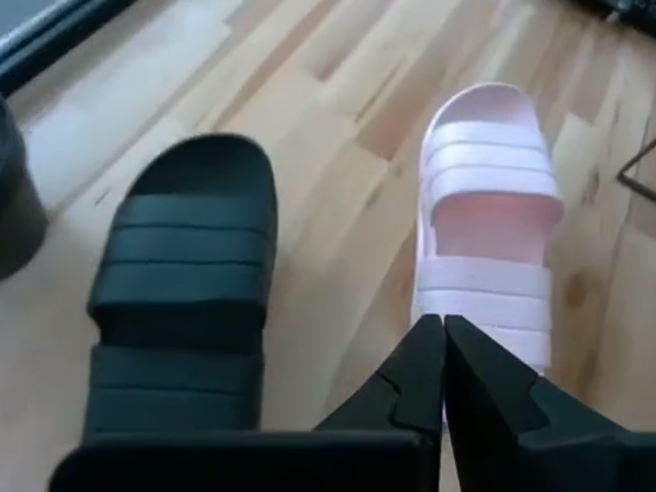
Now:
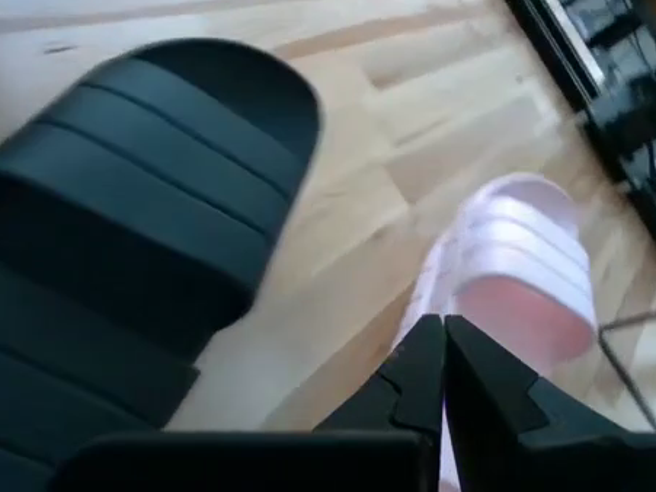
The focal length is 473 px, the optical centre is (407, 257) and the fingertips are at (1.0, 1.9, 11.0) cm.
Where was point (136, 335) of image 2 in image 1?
[216, 353]
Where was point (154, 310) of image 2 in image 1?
[217, 336]
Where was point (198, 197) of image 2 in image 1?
[207, 263]
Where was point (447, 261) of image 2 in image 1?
[423, 197]
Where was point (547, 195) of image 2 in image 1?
[493, 97]
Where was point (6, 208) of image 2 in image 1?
[119, 318]
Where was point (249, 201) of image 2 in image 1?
[238, 249]
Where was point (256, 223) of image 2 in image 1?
[249, 260]
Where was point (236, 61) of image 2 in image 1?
[195, 153]
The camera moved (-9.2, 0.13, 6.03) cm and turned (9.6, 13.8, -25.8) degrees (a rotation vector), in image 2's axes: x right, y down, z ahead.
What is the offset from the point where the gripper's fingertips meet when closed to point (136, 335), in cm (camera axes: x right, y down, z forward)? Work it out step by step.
Match in image 1: (216, 353)
Lens distortion: small
With the camera's turn undone = (216, 353) rotated by (-9.6, -13.8, 25.8) degrees = (10, 317)
Parallax in x = 10 - 136 = -126 px
Pixels from centre = 10 - 407 = -397 px
Depth = (focal length * move right - pixels from centre * move ahead) / parallax = (473 * (-9.2) - (-397) * 6.03) / (-126) = (-4351.6 - (-2393.91)) / (-126) = -1957.69 / (-126) = 15.5 cm
Right of the camera = (x - centre x) * depth / focal length = (136 - 407) * 15.5 / 473 = -8.9 cm
Down from the camera = (y - centre y) * depth / focal length = (335 - 257) * 15.5 / 473 = 2.6 cm
From the fingertips = (right, down, depth) - fingertips = (-8.9, 2.6, 15.5) - (1.0, 1.9, 11.0) = (-9.9, 0.7, 4.5) cm
Would the fingertips close on that exact spot? no
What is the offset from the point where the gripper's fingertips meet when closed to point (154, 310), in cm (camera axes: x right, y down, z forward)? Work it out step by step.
Match in image 1: (217, 336)
Lens distortion: small
With the camera's turn undone = (217, 336) rotated by (-9.6, -13.8, 25.8) degrees = (24, 299)
Parallax in x = 24 - 154 = -130 px
Pixels from centre = 24 - 407 = -383 px
Depth = (focal length * move right - pixels from centre * move ahead) / parallax = (473 * (-9.2) - (-383) * 6.03) / (-130) = (-4351.6 - (-2309.49)) / (-130) = -2042.11 / (-130) = 15.7 cm
Right of the camera = (x - centre x) * depth / focal length = (154 - 407) * 15.7 / 473 = -8.4 cm
Down from the camera = (y - centre y) * depth / focal length = (310 - 257) * 15.7 / 473 = 1.8 cm
From the fingertips = (right, down, depth) - fingertips = (-8.4, 1.8, 15.7) - (1.0, 1.9, 11.0) = (-9.4, -0.1, 4.7) cm
Would the fingertips close on that exact spot? no
